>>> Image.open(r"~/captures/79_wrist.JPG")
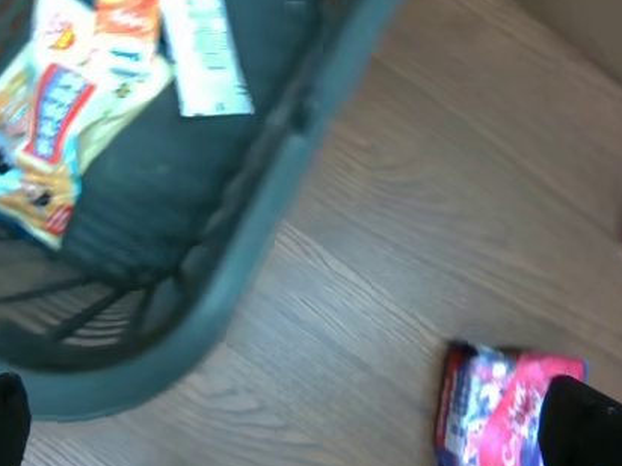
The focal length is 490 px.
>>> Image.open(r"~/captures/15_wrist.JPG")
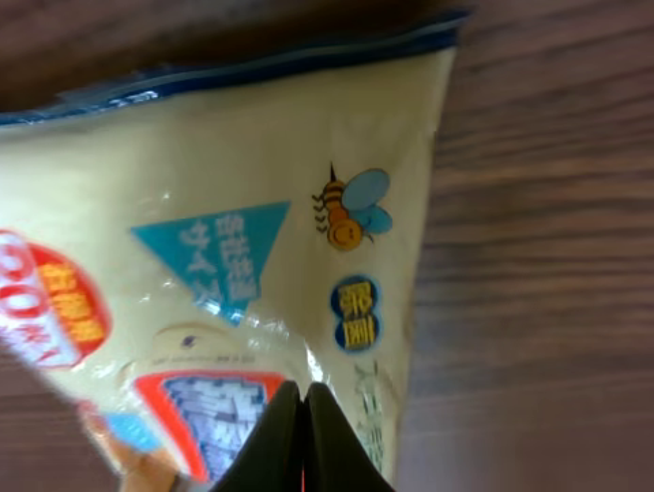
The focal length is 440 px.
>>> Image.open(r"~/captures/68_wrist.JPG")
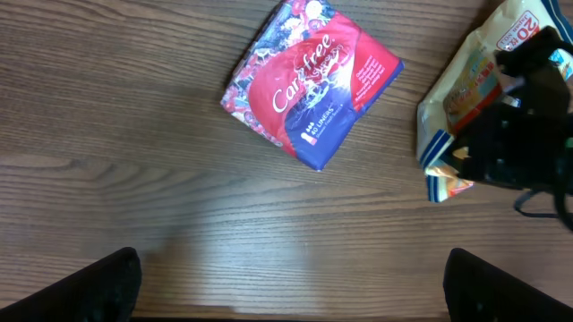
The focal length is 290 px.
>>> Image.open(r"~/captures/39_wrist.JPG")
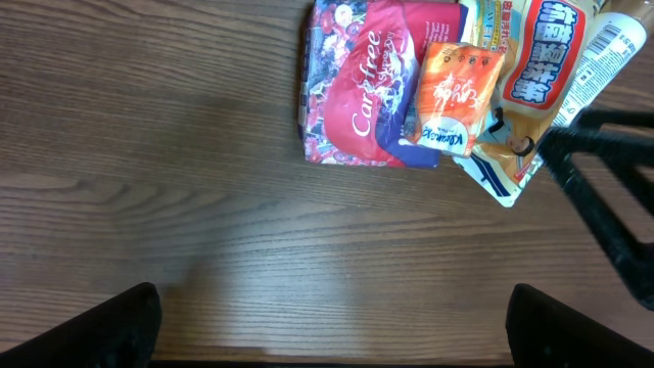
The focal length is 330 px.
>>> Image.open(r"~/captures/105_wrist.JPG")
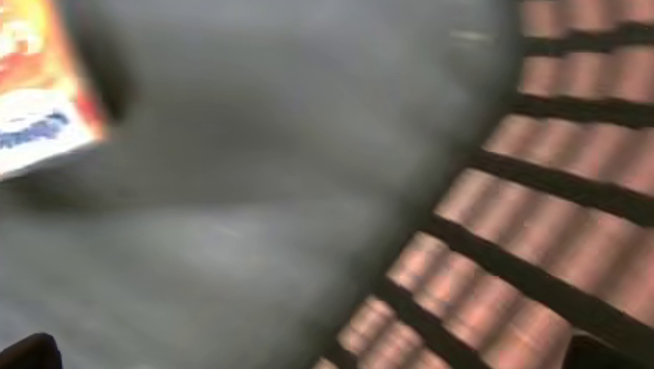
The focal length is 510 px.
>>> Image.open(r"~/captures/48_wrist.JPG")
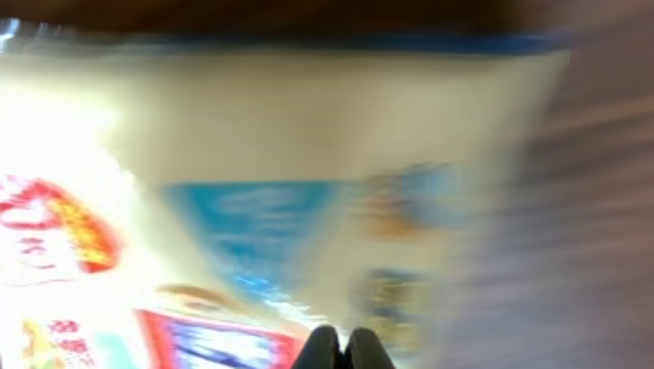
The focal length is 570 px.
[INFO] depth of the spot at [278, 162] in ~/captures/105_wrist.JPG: 8.8 inches
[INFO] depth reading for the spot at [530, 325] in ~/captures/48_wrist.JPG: 6.1 inches
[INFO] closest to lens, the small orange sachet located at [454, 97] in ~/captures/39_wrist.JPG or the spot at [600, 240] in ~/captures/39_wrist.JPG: The spot at [600, 240] in ~/captures/39_wrist.JPG
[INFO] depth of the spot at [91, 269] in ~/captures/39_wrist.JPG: 12.9 inches
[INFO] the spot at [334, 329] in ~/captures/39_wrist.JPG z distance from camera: 15.3 inches
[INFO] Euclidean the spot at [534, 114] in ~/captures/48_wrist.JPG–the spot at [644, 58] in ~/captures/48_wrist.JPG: 1.0 inches
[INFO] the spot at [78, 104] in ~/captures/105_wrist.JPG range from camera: 6.8 inches
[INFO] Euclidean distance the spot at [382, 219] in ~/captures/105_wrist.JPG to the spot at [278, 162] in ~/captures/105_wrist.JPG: 2.2 inches
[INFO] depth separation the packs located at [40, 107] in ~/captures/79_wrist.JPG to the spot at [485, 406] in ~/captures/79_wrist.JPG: 3.1 inches
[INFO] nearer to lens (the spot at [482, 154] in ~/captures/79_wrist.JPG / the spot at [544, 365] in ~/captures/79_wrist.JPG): The spot at [544, 365] in ~/captures/79_wrist.JPG
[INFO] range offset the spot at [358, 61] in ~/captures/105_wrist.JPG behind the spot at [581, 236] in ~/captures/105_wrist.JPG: 1.9 inches
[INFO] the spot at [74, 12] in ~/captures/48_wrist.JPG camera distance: 4.8 inches
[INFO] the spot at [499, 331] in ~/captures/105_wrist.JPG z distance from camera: 7.0 inches
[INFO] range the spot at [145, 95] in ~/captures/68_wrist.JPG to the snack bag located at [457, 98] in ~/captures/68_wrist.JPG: 12.9 inches
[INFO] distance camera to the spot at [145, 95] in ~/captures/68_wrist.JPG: 11.6 inches
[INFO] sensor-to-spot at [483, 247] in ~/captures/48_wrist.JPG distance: 5.6 inches
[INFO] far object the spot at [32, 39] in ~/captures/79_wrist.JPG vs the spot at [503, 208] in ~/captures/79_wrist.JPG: The spot at [503, 208] in ~/captures/79_wrist.JPG
